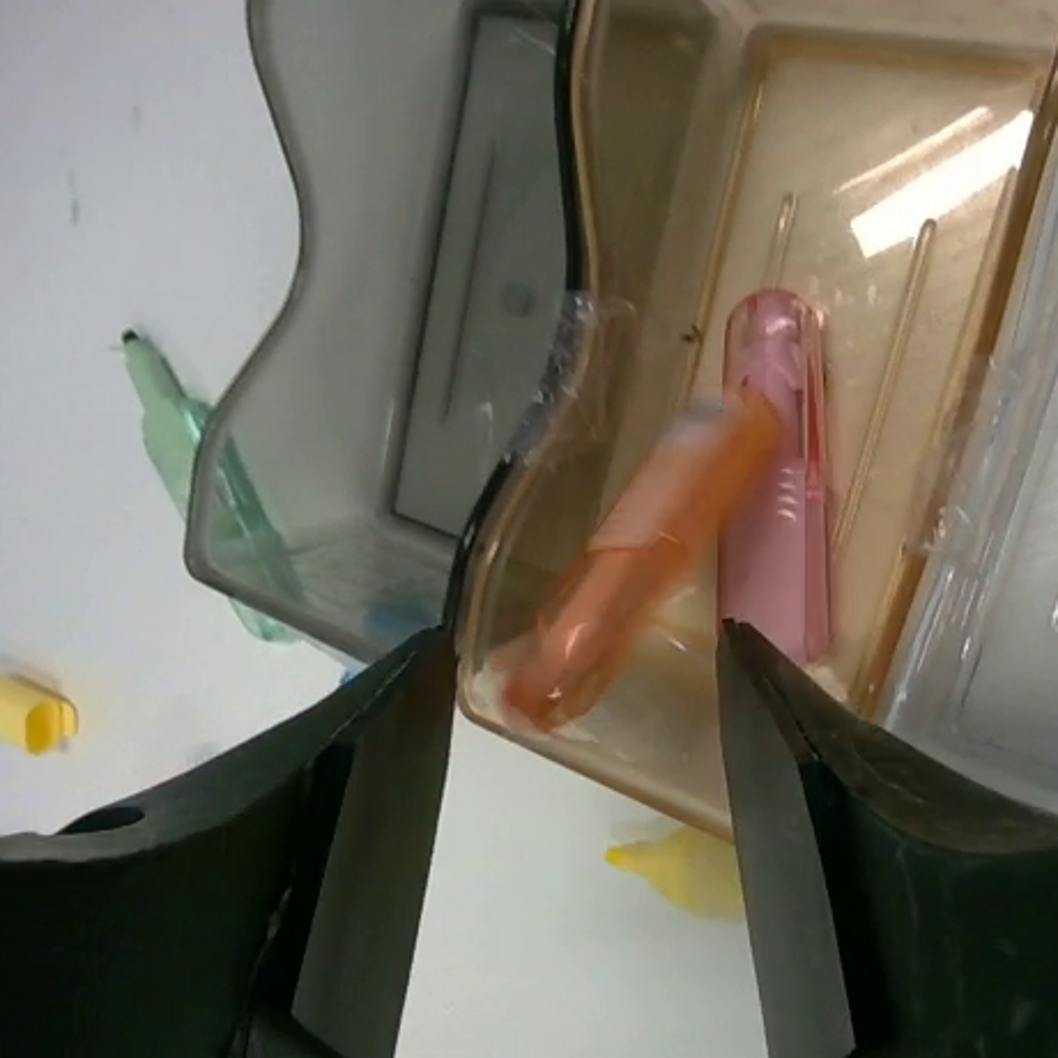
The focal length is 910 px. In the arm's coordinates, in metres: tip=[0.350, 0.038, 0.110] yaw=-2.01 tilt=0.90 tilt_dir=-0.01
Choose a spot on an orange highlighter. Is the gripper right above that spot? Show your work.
Orange highlighter: at (716, 451)
Going straight down, the gripper lands at: (741, 585)
Gap right in the picture ≈ 0.001 m
Gap up in the picture ≈ 0.031 m
Picture right, in the arm's axes = (cos(yaw), sin(yaw)) = (cos(-2.01), sin(-2.01)) = (-0.425, -0.905)
Picture up, in the arm's axes = (-sin(yaw), cos(yaw)) = (0.905, -0.425)
Move = gap right × picture right + gap up × picture up = 0.001 × (-0.425, -0.905) + 0.031 × (0.905, -0.425) = (0.028, -0.014) m
New position = tip + move = (0.350, 0.038) + (0.028, -0.014) = (0.378, 0.024) m
Distance to move = √(0.028² + (-0.014)²) = 0.031 m
Lined up (within 0.02 m)? 0.031 ≥ 0.02, so no
